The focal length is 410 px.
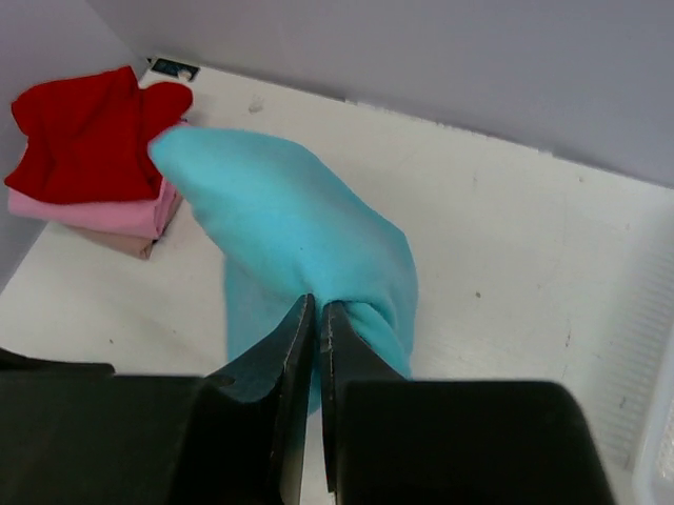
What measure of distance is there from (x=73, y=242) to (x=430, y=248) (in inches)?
23.35

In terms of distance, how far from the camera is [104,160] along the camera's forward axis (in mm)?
581

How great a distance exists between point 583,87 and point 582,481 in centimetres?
52.1

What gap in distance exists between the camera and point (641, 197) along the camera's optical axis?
0.510 m

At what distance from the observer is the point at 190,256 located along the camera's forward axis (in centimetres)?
63.5

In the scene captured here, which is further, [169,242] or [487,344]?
[169,242]

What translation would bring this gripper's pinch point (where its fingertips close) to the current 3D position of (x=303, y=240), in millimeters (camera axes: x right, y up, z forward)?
(-6, 23, -1)

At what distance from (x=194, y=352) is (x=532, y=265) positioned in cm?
46.9

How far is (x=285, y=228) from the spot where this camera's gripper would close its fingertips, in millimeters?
30

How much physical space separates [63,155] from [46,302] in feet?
0.828

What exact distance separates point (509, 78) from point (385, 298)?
0.433 metres

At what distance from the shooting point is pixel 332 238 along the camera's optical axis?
0.493 ft

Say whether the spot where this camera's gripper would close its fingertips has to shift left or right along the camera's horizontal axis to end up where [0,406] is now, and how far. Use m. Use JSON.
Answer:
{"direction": "left", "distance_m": 0.021}

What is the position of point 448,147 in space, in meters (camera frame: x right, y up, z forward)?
(0.159, 0.160, 0.592)

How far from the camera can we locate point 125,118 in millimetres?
585

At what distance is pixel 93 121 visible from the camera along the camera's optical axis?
587 millimetres

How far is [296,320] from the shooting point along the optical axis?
11.7 centimetres

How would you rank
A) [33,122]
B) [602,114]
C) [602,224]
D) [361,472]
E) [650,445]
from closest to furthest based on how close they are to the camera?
[361,472]
[650,445]
[602,114]
[602,224]
[33,122]

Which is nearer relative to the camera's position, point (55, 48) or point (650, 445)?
point (650, 445)

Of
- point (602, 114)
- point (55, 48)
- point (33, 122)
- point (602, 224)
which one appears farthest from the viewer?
point (55, 48)

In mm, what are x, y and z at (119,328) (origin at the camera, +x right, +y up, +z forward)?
(-331, -107, 623)

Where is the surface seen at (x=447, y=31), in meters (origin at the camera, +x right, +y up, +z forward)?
(0.122, 0.253, 0.454)

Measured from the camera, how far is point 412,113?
623 millimetres

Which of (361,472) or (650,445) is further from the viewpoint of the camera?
(650,445)

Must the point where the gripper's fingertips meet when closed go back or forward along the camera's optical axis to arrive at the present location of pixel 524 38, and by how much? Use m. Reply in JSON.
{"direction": "forward", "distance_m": 0.268}

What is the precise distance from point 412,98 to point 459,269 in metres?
0.257

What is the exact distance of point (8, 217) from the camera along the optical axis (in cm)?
70.8
